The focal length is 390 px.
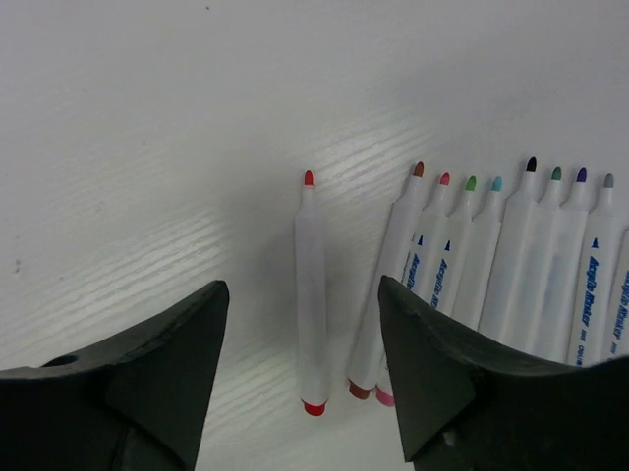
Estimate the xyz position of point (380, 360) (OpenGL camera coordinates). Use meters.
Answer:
(0.031, -0.058, -0.185)

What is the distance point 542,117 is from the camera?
0.603 feet

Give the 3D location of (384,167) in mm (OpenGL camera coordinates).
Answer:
(32, 33, -180)

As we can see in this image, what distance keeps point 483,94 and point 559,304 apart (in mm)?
108

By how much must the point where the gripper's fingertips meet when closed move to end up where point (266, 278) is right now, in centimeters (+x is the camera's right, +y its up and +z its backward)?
(-1.8, 0.1, -3.0)

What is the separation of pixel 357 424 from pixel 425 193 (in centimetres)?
11.7

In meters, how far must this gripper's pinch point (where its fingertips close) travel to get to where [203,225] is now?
0.058

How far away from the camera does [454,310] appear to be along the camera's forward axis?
0.186 m

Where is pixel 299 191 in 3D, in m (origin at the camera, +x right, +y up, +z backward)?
(-0.008, 0.021, -0.178)

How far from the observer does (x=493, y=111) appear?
0.182 metres

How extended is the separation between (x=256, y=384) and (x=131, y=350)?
4.43 inches

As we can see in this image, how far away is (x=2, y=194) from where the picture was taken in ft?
0.548

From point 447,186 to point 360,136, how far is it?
48 millimetres

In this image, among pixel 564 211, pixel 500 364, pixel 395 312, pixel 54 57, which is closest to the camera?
pixel 500 364

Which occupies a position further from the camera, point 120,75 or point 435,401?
point 120,75

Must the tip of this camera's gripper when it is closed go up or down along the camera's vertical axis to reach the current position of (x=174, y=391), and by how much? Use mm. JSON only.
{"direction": "down", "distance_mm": 17}

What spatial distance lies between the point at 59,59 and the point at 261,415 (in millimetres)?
183

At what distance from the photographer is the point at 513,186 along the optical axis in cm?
18.5

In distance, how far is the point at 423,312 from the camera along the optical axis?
0.106m

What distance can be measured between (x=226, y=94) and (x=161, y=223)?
0.064 metres

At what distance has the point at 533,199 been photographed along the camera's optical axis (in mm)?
183

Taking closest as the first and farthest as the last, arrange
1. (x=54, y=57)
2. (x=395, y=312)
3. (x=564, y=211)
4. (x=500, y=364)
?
(x=500, y=364)
(x=395, y=312)
(x=54, y=57)
(x=564, y=211)

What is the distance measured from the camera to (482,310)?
7.39 inches

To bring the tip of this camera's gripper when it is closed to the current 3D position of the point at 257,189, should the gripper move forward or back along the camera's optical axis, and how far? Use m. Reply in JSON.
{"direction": "forward", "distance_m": 0.027}

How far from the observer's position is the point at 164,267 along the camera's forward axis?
0.575 ft

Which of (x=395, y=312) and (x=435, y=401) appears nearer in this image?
(x=435, y=401)

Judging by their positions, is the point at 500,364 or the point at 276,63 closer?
the point at 500,364
